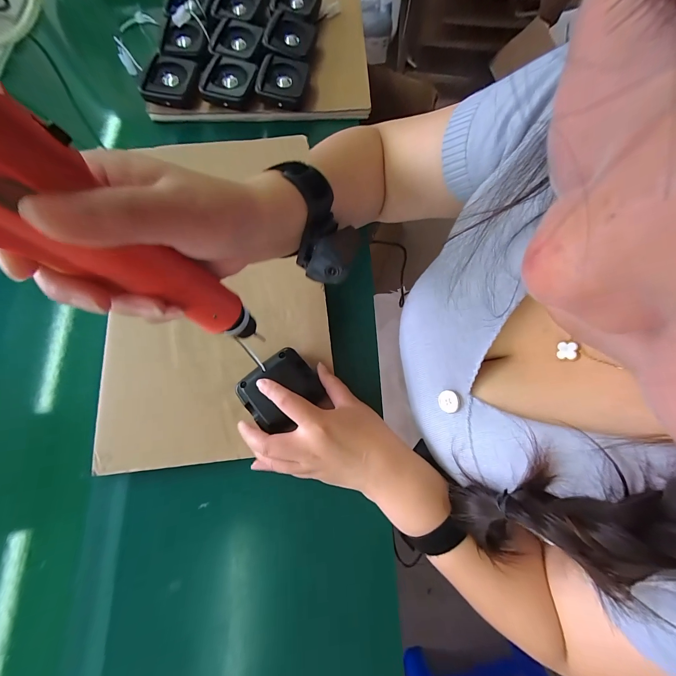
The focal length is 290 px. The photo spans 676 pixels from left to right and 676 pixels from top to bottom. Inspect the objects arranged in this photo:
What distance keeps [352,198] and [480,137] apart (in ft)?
0.429

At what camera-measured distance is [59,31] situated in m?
0.768

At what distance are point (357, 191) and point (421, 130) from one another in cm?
8.1

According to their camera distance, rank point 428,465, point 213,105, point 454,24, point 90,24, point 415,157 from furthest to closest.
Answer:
point 454,24, point 90,24, point 213,105, point 415,157, point 428,465

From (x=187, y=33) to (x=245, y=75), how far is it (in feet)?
0.409

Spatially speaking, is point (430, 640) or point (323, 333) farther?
point (430, 640)

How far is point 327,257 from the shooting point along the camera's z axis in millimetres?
217

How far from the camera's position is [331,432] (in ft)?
0.809

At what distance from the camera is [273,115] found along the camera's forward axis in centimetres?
41.2

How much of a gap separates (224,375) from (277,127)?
368 mm

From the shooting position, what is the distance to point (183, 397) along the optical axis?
0.965ft

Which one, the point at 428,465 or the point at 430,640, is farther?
the point at 430,640

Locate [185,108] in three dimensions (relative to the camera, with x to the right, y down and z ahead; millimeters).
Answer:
(-211, -317, 407)

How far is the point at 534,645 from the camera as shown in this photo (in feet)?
0.776

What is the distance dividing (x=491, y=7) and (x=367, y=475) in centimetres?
167.0

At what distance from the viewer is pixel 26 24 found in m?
0.319

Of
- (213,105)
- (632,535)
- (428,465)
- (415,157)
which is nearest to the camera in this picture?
(632,535)

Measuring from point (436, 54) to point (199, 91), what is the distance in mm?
1331

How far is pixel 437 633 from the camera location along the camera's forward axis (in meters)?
0.867

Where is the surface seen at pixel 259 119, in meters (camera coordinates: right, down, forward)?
(-0.113, -0.312, 0.420)

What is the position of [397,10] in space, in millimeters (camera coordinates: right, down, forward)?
(255, -1402, 1257)

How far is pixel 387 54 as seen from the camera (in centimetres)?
134.5

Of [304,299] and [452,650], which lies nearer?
[304,299]
